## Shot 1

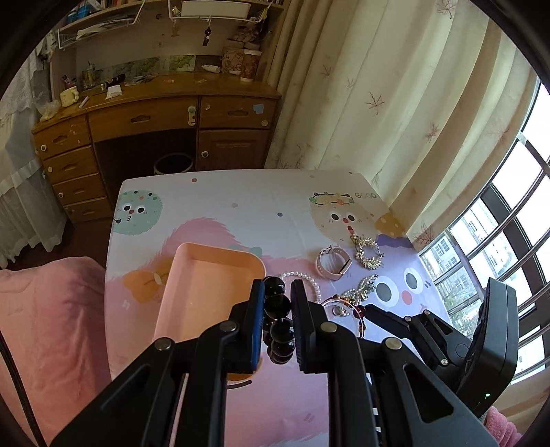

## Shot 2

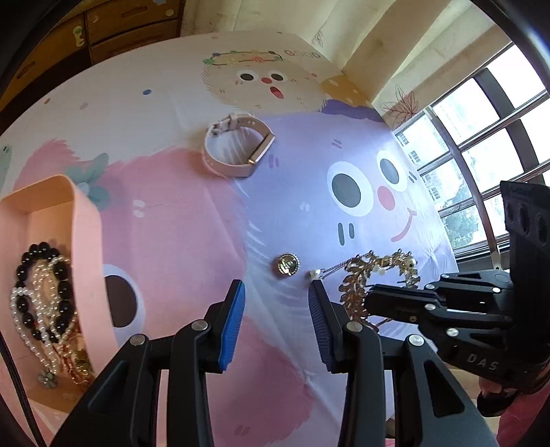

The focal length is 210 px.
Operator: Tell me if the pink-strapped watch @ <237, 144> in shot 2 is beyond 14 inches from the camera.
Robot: No.
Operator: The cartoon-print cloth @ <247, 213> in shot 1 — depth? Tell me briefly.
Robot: Close to 15.9 inches.
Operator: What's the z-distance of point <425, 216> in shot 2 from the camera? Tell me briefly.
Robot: Approximately 10.6 inches.
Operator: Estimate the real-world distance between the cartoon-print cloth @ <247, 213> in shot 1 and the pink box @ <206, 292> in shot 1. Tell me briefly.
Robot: roughly 6.9 inches
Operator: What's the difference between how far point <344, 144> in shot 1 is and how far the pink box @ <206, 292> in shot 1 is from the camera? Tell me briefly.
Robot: Close to 10.1 inches.
